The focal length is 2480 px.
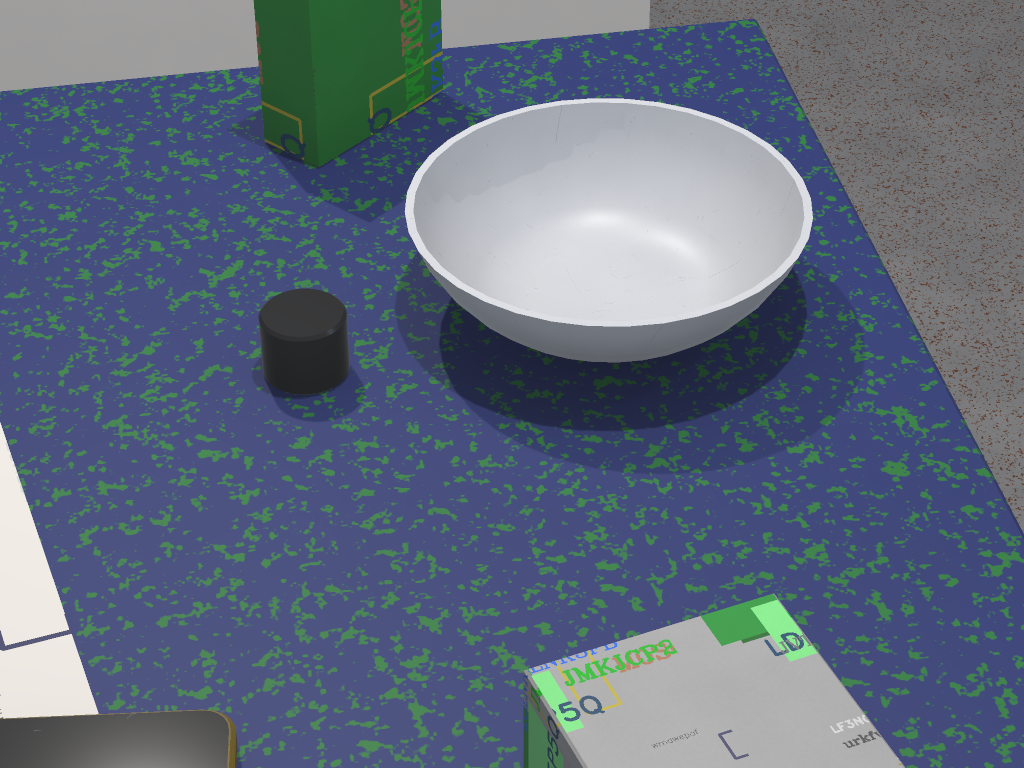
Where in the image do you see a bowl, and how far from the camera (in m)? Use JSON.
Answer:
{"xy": [608, 225], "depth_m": 0.926}

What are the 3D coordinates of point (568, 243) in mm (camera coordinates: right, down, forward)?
(21, -52, 919)

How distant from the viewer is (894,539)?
2.610 ft

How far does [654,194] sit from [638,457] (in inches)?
5.38

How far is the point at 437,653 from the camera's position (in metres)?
0.755

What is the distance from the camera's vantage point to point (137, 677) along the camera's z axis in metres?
0.748

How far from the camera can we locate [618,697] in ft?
2.126

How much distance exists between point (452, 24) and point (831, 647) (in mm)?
624

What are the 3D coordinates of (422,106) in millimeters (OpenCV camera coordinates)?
(-36, -112, 1004)

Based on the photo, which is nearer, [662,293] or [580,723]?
[580,723]

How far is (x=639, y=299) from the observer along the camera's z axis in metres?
0.892

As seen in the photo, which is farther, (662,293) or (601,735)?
(662,293)

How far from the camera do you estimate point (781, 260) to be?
0.868 metres

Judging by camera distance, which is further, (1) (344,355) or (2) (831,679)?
(1) (344,355)

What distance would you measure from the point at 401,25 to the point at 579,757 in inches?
16.48

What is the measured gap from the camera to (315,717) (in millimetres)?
734

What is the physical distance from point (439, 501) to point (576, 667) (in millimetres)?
164

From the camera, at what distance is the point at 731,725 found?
2.099ft
